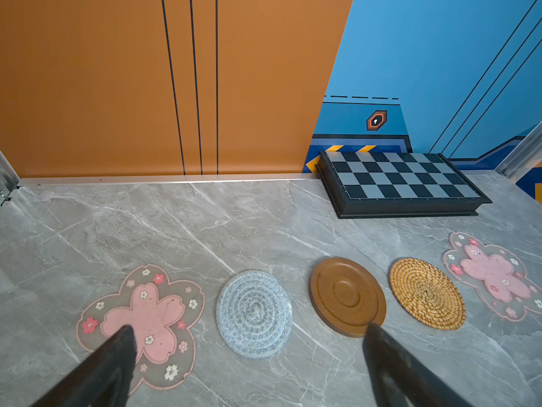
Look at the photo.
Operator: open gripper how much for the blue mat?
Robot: 10.4 centimetres
